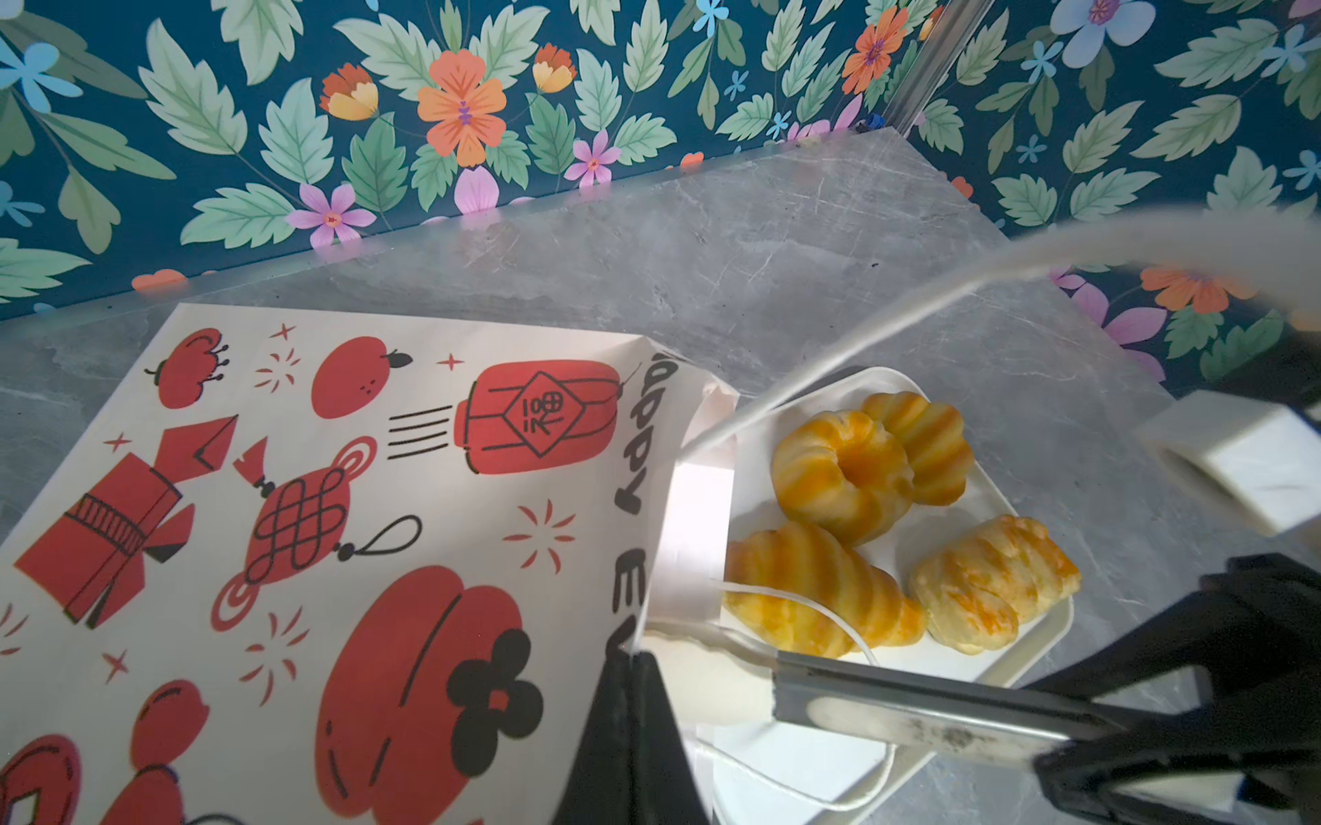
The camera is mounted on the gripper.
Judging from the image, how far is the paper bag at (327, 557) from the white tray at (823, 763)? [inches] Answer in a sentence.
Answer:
Going straight from the paper bag at (327, 557) to the white tray at (823, 763) covers 11.2 in.
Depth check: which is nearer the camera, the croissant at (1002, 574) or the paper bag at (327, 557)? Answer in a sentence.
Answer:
Checking the croissant at (1002, 574) against the paper bag at (327, 557), the one with less depth is the paper bag.
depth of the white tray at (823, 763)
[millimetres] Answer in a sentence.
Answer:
From the viewpoint of this photo, the white tray at (823, 763) is 270 mm away.
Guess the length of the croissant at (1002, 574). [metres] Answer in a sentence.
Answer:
The actual length of the croissant at (1002, 574) is close to 0.103 m.
